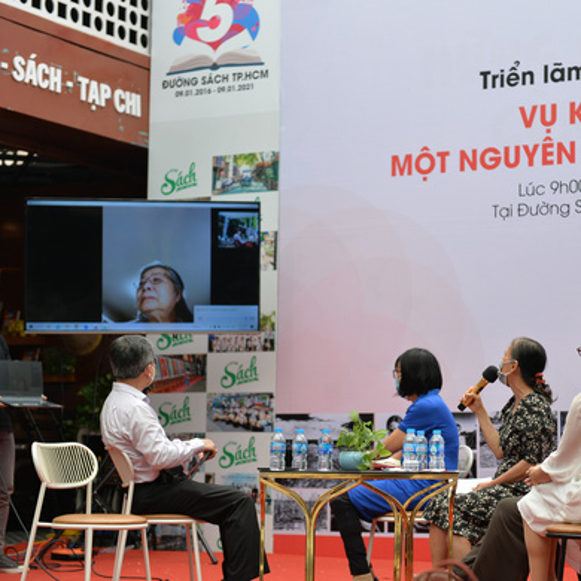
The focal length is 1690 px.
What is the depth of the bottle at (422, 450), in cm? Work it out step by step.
Opposite edges: (421, 430), (423, 470)
Actual size ~ 17.0 cm
Size in pixels = sqrt((423 - 421)**2 + (470 - 430)**2) = 40 px
Distance = focal length * actual size / size in pixels = 1690 * 17.0 / 40 = 718.2 cm
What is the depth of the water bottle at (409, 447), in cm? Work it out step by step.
Opposite edges: (410, 428), (410, 470)
Actual size ~ 17.7 cm
Size in pixels = 470 - 428 = 42 px
Distance = focal length * actual size / size in pixels = 1690 * 17.7 / 42 = 712.2 cm
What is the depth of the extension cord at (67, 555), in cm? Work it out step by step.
Opposite edges: (50, 554), (84, 554)
Actual size ~ 22.2 cm
Size in pixels = 84 - 50 = 34 px
Distance = focal length * actual size / size in pixels = 1690 * 22.2 / 34 = 1103.5 cm
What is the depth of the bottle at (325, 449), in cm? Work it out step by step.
Opposite edges: (325, 428), (324, 471)
Actual size ~ 18.1 cm
Size in pixels = sqrt((325 - 324)**2 + (471 - 428)**2) = 43 px
Distance = focal length * actual size / size in pixels = 1690 * 18.1 / 43 = 711.4 cm
